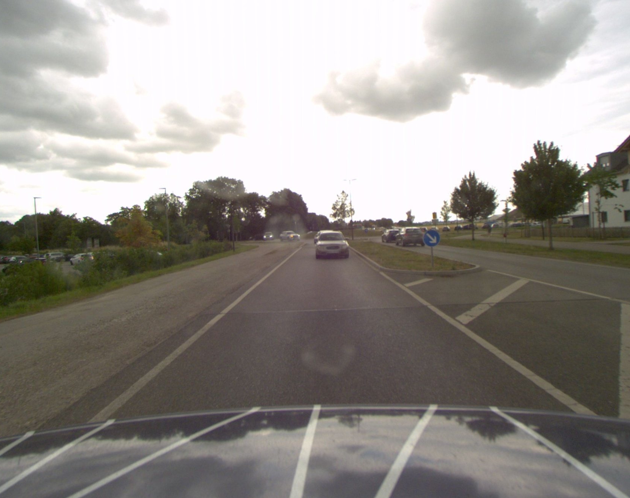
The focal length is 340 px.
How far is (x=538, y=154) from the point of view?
842 inches

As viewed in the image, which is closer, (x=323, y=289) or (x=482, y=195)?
(x=323, y=289)

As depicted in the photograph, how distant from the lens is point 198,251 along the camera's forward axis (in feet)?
99.7

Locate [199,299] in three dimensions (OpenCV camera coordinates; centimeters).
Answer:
(-302, 131, 904)

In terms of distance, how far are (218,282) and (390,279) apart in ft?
19.3

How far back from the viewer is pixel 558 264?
13162 mm

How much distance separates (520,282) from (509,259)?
6679mm

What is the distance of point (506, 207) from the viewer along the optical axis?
151 ft

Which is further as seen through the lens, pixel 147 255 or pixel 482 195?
pixel 482 195

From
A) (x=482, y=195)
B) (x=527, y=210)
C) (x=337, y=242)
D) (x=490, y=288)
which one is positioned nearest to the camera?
(x=490, y=288)

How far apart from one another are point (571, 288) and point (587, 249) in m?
17.2

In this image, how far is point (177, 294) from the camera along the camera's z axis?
10714 mm

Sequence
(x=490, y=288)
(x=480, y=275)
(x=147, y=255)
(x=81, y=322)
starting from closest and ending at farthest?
(x=81, y=322), (x=490, y=288), (x=480, y=275), (x=147, y=255)

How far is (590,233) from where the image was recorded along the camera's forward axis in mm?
31830

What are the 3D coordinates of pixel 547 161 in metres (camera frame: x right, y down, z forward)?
(14.75, -5.57, 21.42)

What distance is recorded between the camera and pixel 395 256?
703 inches

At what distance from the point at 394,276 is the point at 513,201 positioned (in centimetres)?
1550

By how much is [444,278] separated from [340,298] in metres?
4.32

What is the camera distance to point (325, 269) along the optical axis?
1396 cm

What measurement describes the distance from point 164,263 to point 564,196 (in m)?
25.6

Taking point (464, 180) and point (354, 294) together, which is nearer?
point (354, 294)

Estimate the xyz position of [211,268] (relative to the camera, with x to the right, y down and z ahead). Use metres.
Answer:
(-5.47, 1.01, 18.36)

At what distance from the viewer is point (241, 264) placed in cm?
1963
